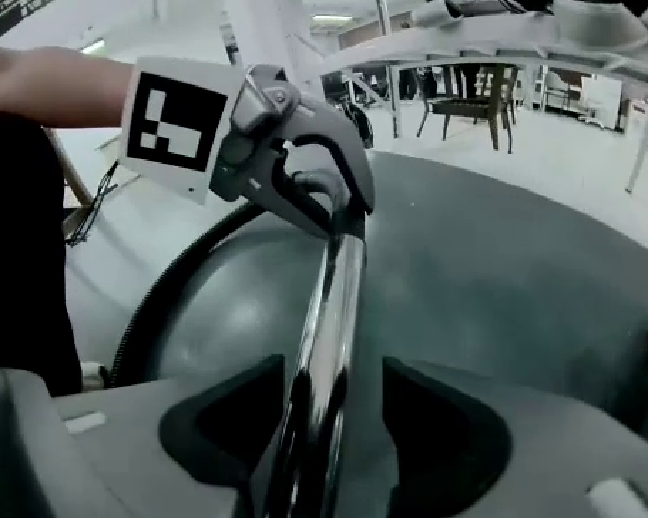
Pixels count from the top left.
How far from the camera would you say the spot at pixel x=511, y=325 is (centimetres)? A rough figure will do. approximately 17 centimetres
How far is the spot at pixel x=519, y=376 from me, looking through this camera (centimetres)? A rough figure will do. approximately 14 centimetres
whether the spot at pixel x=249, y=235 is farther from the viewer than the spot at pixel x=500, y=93 no
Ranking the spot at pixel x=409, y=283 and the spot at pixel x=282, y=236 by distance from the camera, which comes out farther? the spot at pixel x=282, y=236
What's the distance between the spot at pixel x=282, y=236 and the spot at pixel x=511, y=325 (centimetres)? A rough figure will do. approximately 35 centimetres
